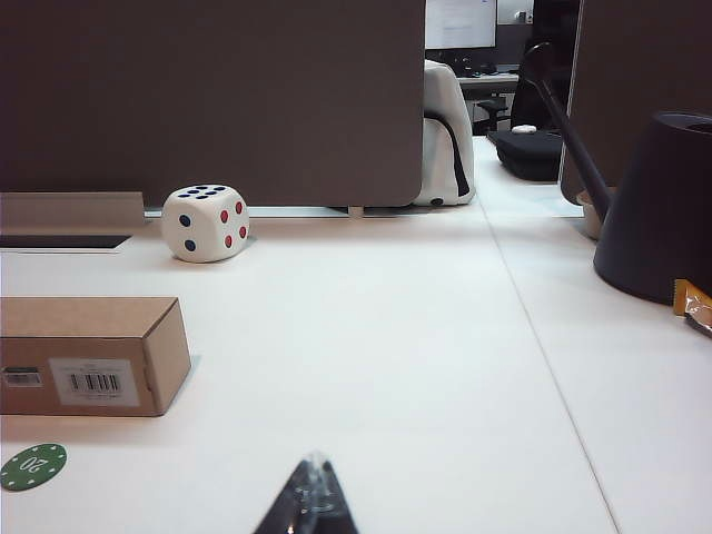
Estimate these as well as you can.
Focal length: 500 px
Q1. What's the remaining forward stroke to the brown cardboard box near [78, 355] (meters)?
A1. 0.204

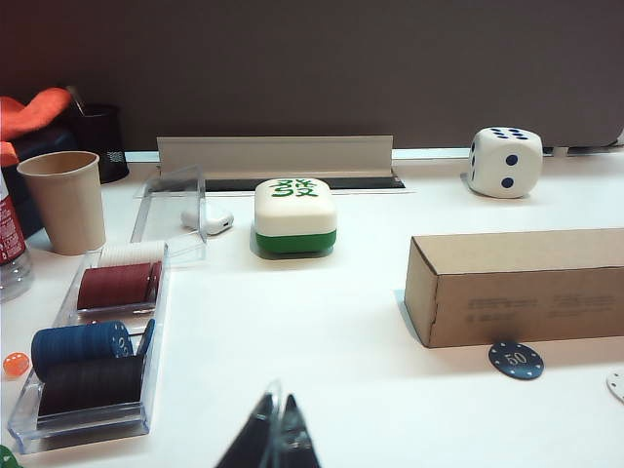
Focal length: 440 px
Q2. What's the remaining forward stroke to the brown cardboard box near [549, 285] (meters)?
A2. 0.210

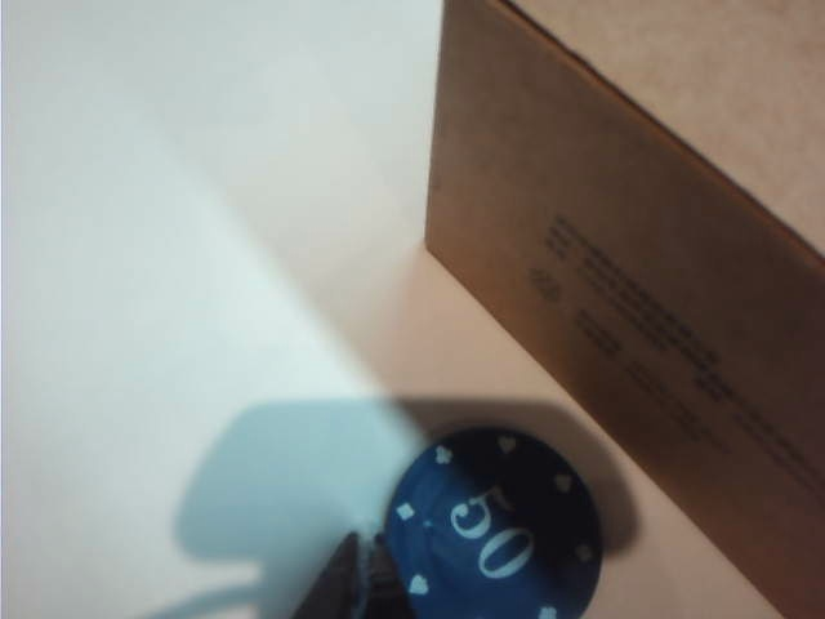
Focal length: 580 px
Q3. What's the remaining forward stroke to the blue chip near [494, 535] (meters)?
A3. 0.006

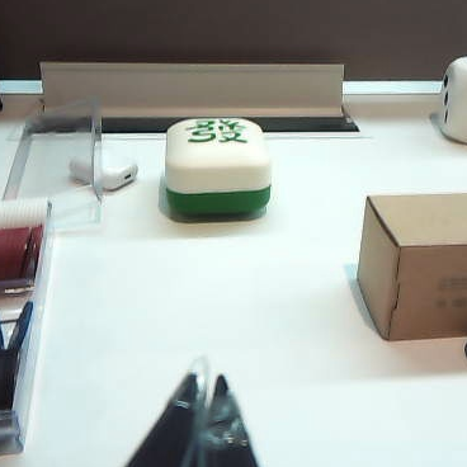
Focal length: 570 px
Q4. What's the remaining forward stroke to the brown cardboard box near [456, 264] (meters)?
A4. 0.199

